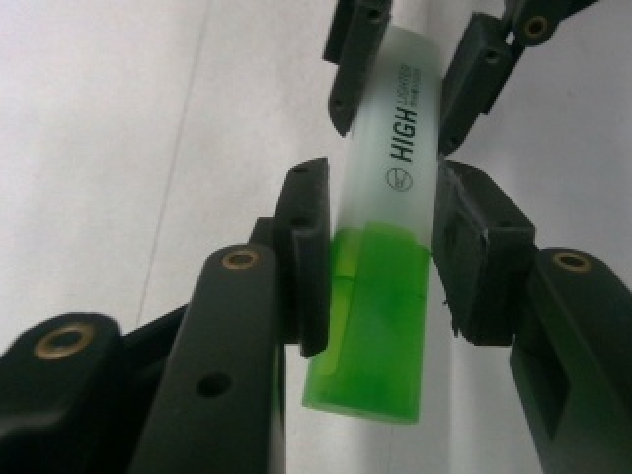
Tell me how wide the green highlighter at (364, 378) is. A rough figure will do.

Somewhere near 2 cm.

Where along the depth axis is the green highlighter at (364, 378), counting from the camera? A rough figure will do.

About 9 cm from the camera.

